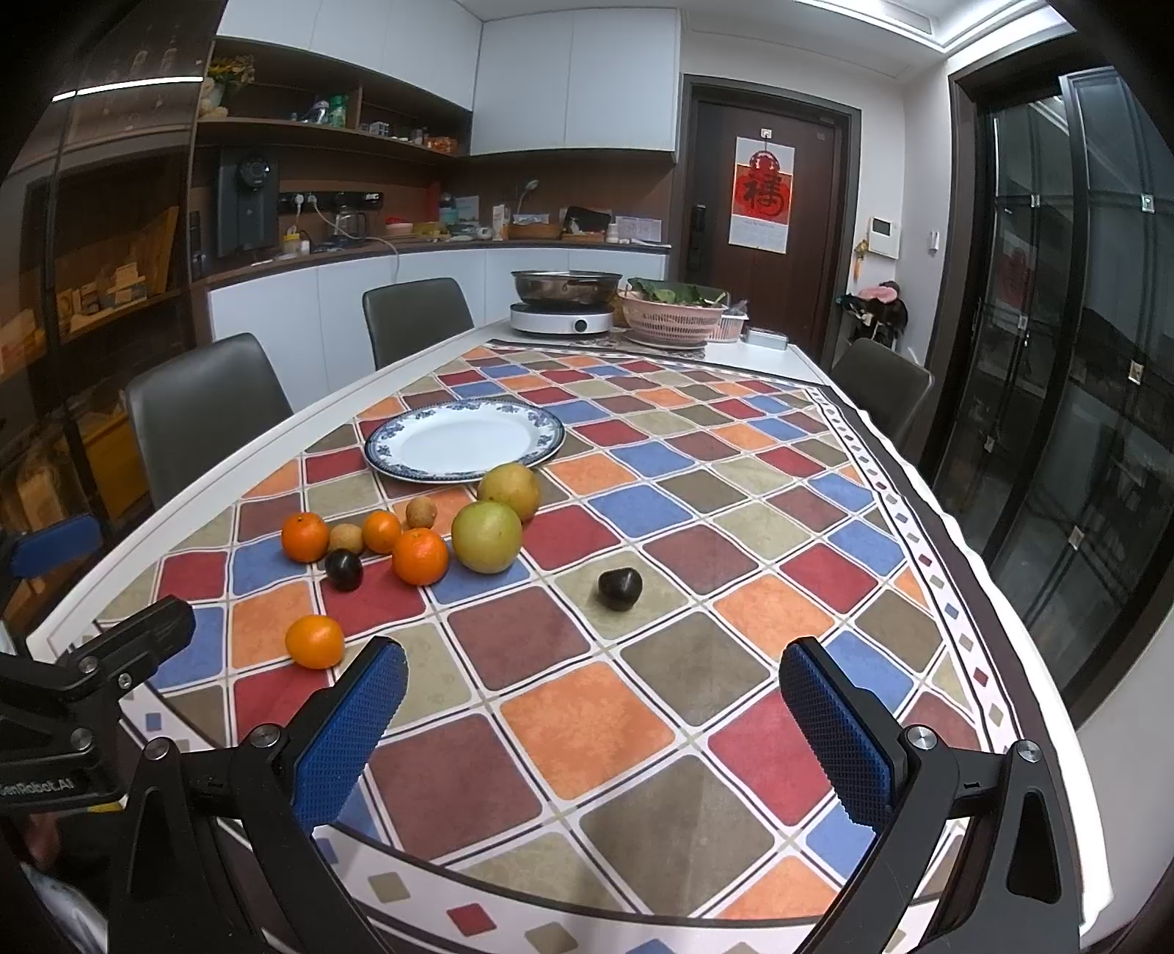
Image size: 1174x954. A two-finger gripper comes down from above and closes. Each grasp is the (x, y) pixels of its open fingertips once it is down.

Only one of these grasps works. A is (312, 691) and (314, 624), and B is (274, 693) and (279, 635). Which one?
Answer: A

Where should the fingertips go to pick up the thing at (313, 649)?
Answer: [[338, 689], [346, 619]]

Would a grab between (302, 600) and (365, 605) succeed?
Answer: No

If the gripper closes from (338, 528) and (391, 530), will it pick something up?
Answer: No

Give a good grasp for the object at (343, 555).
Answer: [[317, 588], [377, 566]]

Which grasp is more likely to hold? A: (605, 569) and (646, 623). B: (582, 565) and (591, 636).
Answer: A

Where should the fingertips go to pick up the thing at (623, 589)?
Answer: [[564, 592], [672, 599]]

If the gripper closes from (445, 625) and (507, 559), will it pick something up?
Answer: No

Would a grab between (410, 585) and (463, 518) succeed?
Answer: No

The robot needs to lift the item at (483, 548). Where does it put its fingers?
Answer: [[436, 532], [553, 553]]

